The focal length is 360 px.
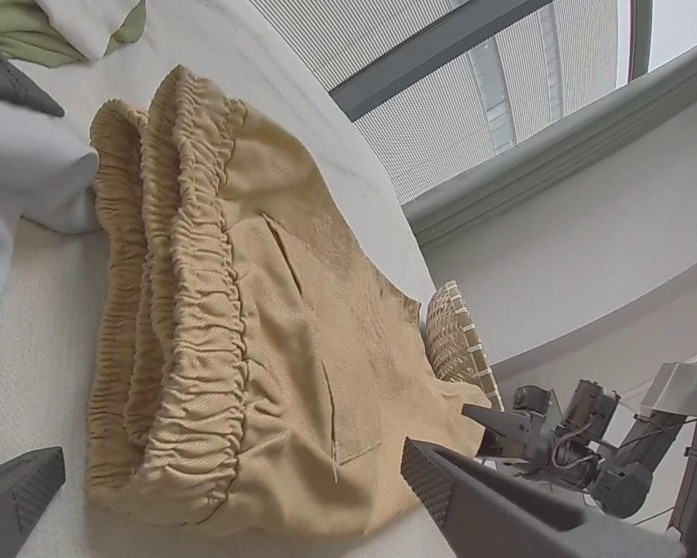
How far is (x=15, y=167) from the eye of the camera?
0.068 meters

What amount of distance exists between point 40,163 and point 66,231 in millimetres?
35

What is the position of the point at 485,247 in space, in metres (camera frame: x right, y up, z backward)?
(0.789, 0.175, -2.120)

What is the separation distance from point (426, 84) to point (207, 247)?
1620mm

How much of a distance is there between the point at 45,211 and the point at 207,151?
61 mm

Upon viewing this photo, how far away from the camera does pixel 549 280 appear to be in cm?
197.1

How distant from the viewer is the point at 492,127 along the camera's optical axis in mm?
1818

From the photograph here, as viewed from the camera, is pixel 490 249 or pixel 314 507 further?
pixel 490 249

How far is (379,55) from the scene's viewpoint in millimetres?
1338

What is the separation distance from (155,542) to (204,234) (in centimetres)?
10.3

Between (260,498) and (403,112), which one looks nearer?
(260,498)

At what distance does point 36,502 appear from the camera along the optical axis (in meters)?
0.056

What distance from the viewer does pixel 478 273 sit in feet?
6.907

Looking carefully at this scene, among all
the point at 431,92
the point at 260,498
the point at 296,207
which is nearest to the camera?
the point at 260,498

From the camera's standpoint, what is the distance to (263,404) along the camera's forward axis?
10.3 centimetres

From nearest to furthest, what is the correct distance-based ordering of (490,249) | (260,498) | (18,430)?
(18,430) < (260,498) < (490,249)

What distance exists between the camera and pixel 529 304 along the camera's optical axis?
198.8 centimetres

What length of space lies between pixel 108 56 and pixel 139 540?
9.88 inches

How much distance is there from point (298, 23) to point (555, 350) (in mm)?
2134

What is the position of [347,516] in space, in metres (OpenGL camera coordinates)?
(0.005, -0.101, -0.143)

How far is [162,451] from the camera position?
7.2 centimetres

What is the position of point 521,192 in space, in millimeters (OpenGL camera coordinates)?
(973, 457, -2002)

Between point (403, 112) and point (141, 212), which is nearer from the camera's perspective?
point (141, 212)
